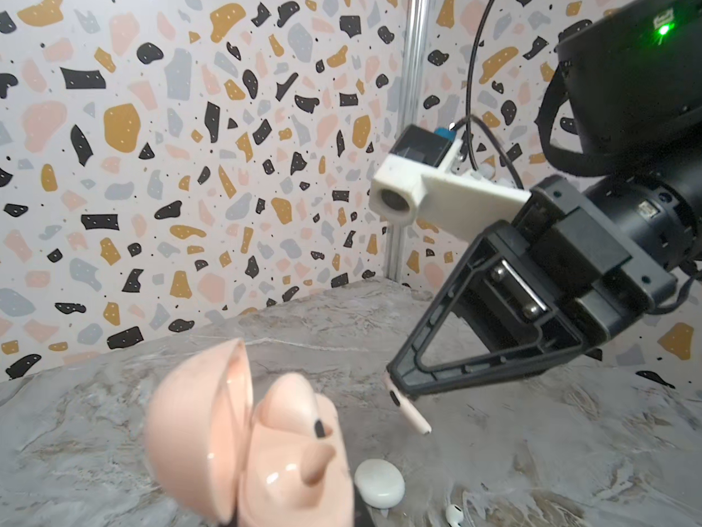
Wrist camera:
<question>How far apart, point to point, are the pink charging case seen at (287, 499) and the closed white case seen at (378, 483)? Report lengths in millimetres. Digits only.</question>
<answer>350</answer>
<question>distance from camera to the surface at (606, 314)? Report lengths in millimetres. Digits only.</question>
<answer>169</answer>
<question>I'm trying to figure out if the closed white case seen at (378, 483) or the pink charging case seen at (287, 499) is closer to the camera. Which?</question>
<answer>pink charging case</answer>
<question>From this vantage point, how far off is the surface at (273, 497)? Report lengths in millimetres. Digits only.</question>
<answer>60</answer>
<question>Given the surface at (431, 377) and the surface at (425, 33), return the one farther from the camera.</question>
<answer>surface at (425, 33)</answer>
